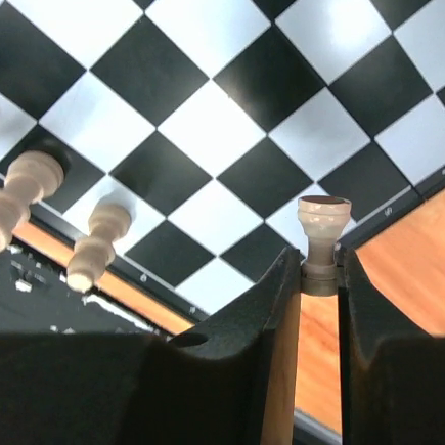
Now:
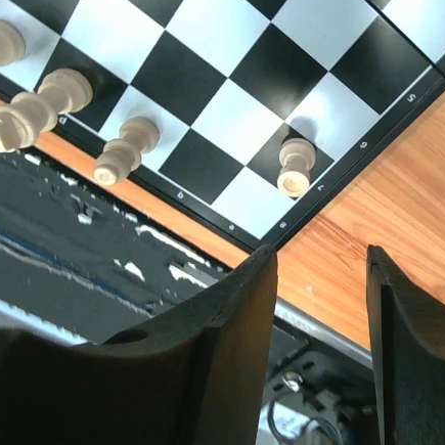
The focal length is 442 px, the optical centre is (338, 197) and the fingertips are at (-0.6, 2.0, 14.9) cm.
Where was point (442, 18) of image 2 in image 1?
[426, 149]
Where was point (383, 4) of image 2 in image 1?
[376, 133]
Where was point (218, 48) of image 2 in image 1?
[208, 152]
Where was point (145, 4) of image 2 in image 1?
[139, 104]
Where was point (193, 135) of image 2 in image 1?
[168, 225]
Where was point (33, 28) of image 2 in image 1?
[5, 109]
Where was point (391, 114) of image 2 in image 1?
[367, 223]
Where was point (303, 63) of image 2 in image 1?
[291, 174]
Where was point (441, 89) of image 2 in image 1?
[415, 204]
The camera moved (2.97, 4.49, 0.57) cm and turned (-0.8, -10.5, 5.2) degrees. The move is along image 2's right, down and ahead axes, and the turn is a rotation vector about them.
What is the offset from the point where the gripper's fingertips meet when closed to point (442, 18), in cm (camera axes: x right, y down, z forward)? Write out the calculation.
In image 1: (426, 149)
Lens distortion: small
Without the rotation = (426, 149) rotated by (0.8, 10.5, -5.2) degrees = (509, 128)
Parallax in y = 128 - 18 = 110 px
Pixels from centre = 128 - 197 = -69 px
Depth = (focal length × move down - pixels from centre × move ahead) / parallax = (442 × 4.49 - (-69) × 0.57) / 110 = (1984.58 - (-39.33)) / 110 = 2023.91 / 110 = 18.4 cm
Right of the camera = (x - centre x) × depth / focal length = (442 - 338) × 18.4 / 442 = 4.3 cm
Down from the camera = (y - centre y) × depth / focal length = (18 - 197) × 18.4 / 442 = -7.5 cm
Offset = (right, down, depth) - fingertips = (4.3, -7.5, 18.4) - (-0.6, 2.0, 14.9) = (4.9, -9.5, 3.5) cm
Between the fingers? no
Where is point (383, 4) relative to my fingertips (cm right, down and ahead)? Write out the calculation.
In image 1: (376, 133)
Lens distortion: small
Without the rotation = (376, 133) rotated by (0.8, 10.5, -5.2) degrees = (453, 117)
Parallax in y = 117 - 4 = 113 px
Pixels from centre = 117 - 197 = -80 px
Depth = (focal length × move down - pixels from centre × move ahead) / parallax = (442 × 4.49 - (-80) × 0.57) / 113 = (1984.58 - (-45.6)) / 113 = 2030.18 / 113 = 18.0 cm
Right of the camera = (x - centre x) × depth / focal length = (383 - 338) × 18.0 / 442 = 1.8 cm
Down from the camera = (y - centre y) × depth / focal length = (4 - 197) × 18.0 / 442 = -7.9 cm
Offset = (right, down, depth) - fingertips = (1.8, -7.9, 18.0) - (-0.6, 2.0, 14.9) = (2.4, -9.9, 3.1) cm
Between the fingers? no
